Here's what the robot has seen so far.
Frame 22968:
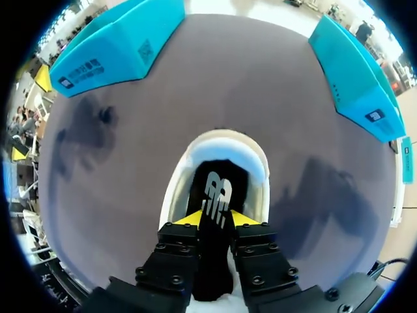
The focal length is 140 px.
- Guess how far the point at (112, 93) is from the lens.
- 7.8 inches.
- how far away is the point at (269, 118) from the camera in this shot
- 7.7 inches.
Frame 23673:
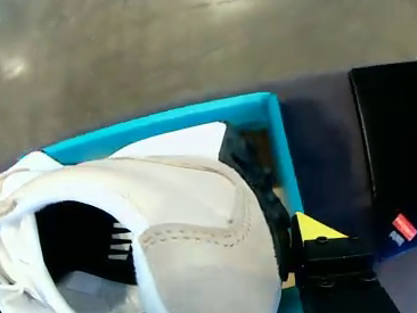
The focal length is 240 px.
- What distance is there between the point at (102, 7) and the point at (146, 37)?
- 19.4 inches.
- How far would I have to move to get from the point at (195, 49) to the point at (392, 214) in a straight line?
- 45.3 inches.
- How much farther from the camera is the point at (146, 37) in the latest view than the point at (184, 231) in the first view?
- 44.8 inches.
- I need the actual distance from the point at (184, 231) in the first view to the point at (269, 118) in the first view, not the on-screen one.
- 7.6 inches.
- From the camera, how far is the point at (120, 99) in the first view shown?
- 7.7 inches.
